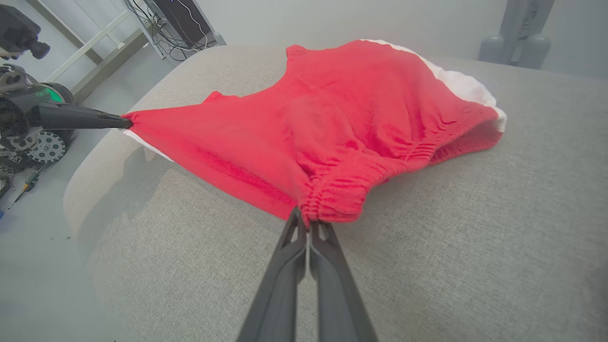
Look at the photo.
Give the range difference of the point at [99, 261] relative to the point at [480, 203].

0.100 meters.

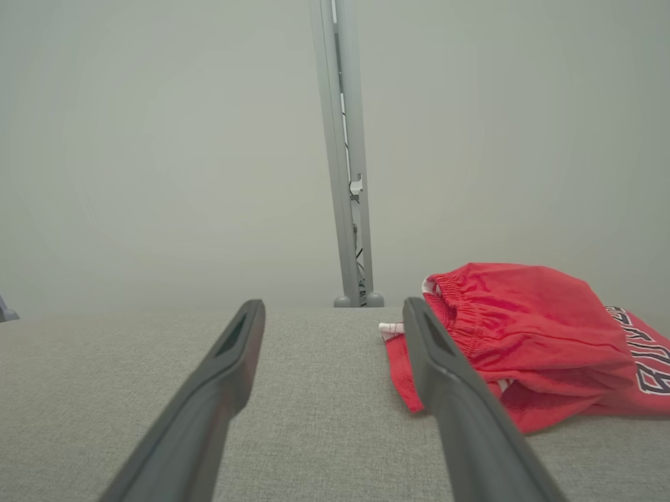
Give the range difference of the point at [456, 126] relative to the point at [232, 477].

0.381 meters.

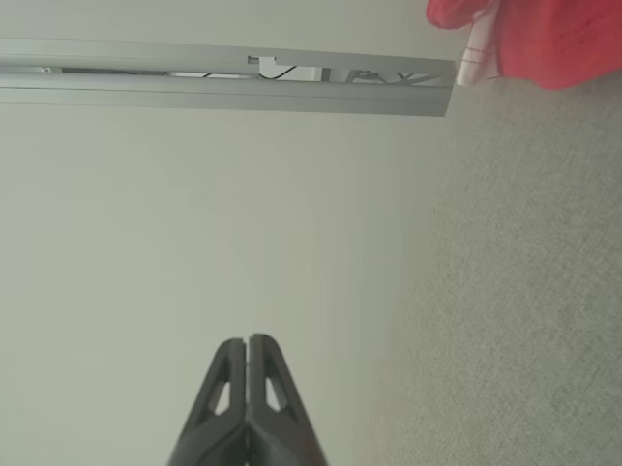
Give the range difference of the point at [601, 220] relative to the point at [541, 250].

-0.038 meters.

